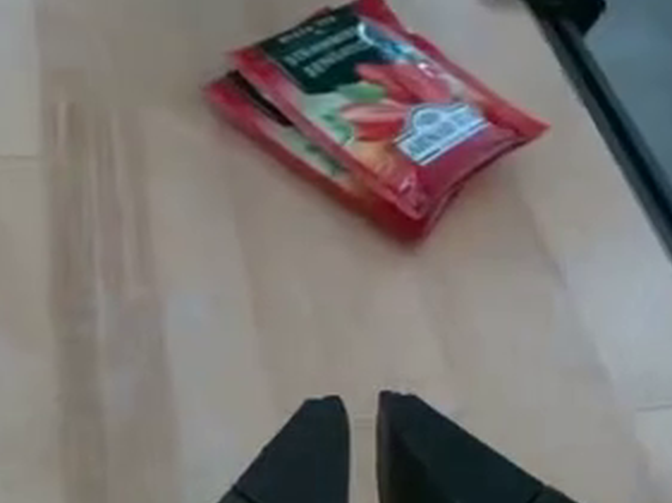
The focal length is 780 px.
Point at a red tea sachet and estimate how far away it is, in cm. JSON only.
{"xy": [364, 87], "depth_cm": 22.9}
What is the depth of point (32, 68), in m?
0.216
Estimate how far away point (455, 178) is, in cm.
21.7
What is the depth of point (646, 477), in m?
0.189
